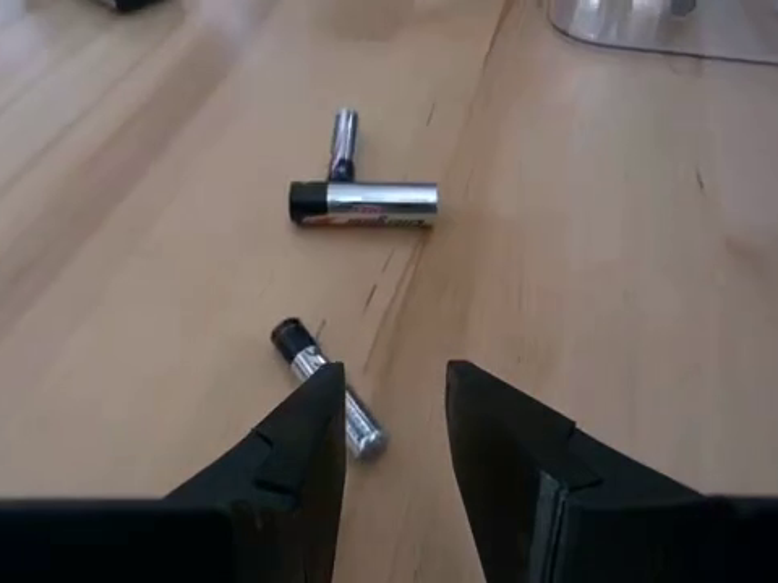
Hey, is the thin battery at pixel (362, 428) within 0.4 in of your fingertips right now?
Nope
